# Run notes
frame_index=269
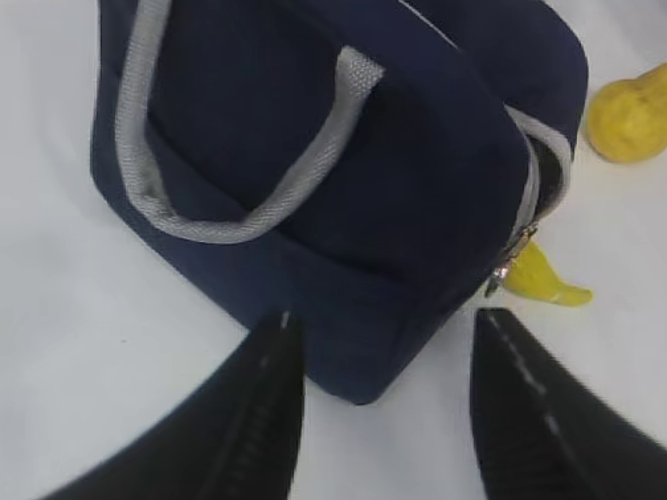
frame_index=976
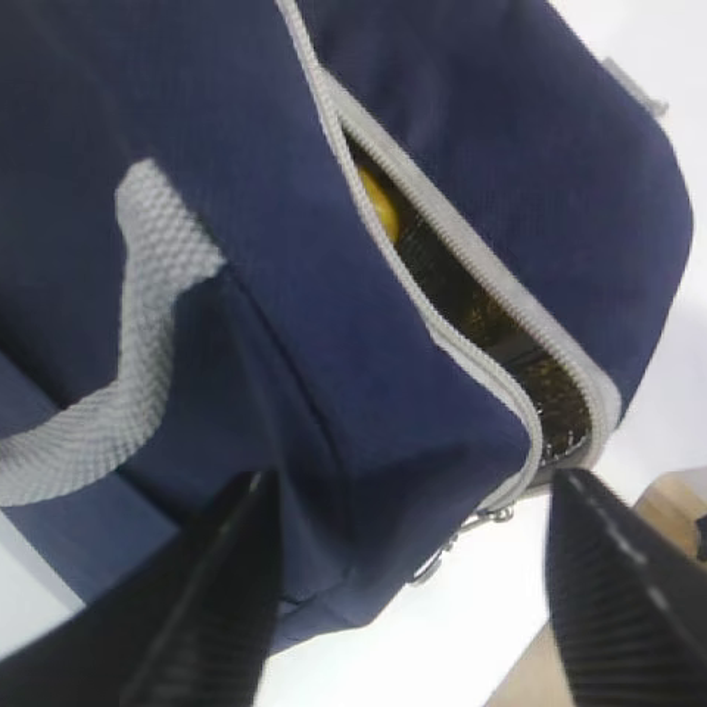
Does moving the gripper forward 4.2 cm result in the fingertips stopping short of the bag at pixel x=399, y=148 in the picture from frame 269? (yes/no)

Yes.

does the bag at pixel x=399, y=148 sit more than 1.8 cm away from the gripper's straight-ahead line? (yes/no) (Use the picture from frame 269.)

No.

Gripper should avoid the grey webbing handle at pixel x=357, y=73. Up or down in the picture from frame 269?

Down.

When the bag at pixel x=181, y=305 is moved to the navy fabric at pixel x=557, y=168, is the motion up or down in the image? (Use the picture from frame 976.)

Up.

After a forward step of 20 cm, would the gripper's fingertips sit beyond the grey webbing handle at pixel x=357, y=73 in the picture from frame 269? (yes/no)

Yes.

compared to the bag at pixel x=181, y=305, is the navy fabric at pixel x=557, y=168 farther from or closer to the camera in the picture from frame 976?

Farther.

